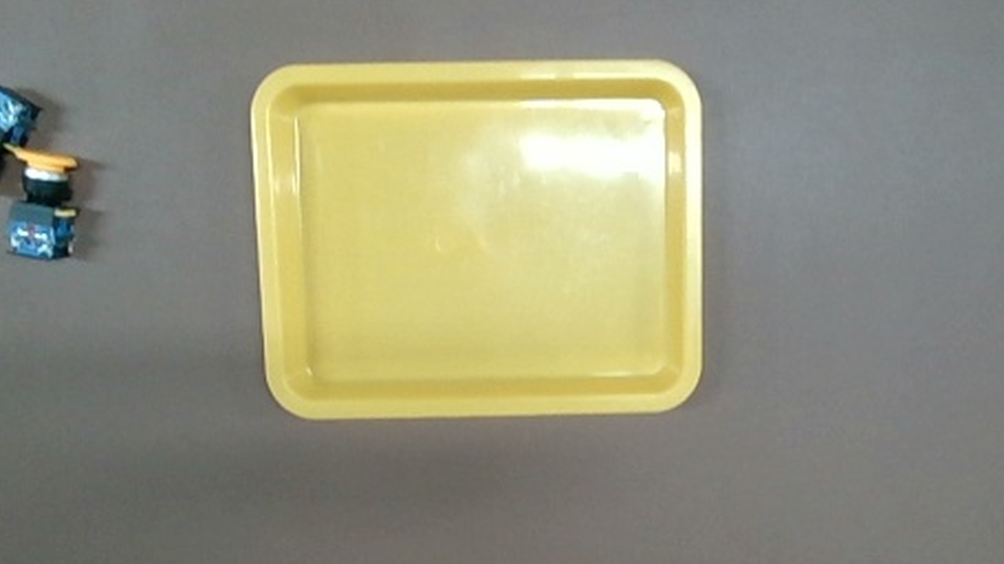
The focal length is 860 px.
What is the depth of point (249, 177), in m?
0.66
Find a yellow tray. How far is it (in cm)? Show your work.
Pixel: (481, 250)
Edges: (260, 242), (698, 235)
Size in the image = √((698 - 260)² + (242 - 235)²) = 438 px
True size ≈ 32.9 cm
Distance from the camera = focal length · true size / size in the image = 860 · 32.9 / 438 = 64.6 cm
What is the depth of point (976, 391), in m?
0.69
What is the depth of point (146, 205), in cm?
65.9
